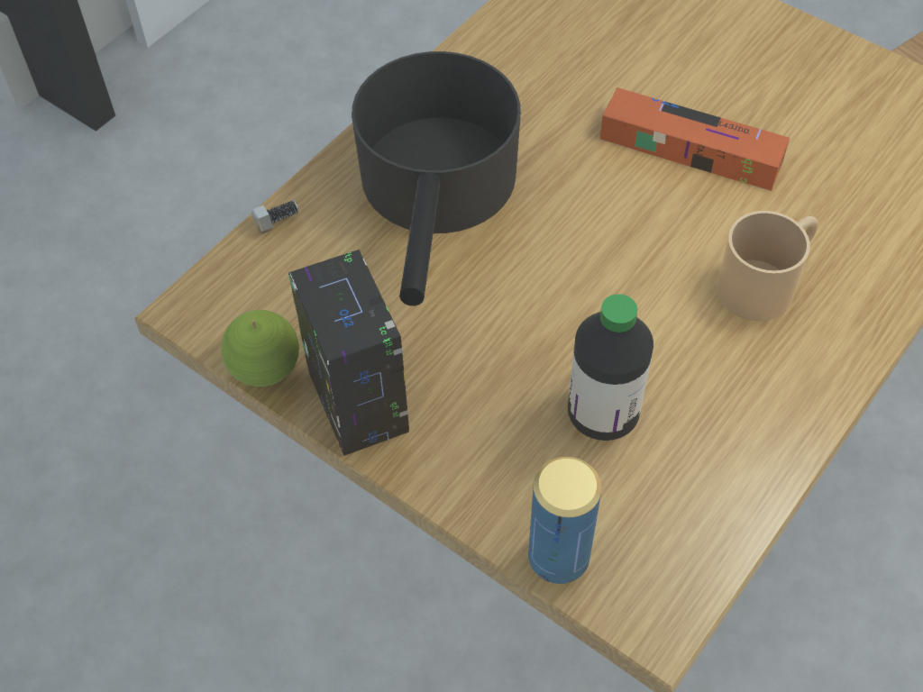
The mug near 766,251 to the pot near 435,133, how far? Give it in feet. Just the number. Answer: 1.2
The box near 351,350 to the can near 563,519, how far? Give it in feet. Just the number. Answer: 0.7
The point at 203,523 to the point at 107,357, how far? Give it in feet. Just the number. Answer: 1.3
